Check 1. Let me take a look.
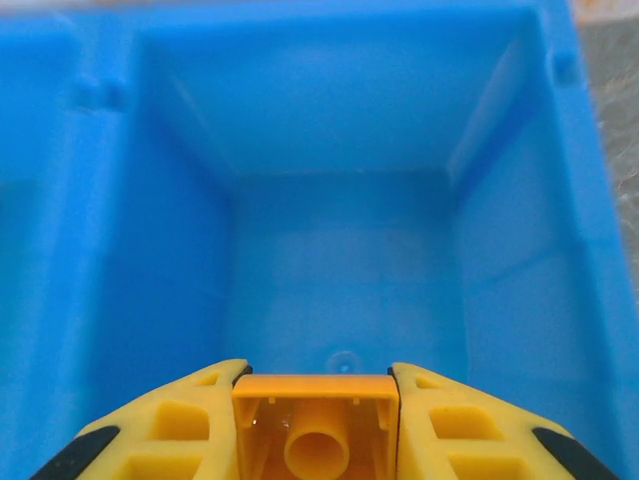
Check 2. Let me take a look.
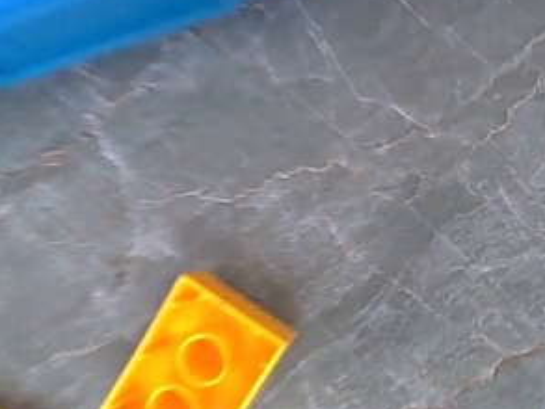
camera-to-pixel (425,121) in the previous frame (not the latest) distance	180 millimetres
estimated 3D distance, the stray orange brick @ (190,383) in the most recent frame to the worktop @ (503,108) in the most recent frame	108 millimetres
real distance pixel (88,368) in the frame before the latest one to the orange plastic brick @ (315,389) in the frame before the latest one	71 millimetres
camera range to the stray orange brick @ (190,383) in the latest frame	188 millimetres
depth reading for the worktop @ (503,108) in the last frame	195 millimetres
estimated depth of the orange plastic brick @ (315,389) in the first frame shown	67 millimetres
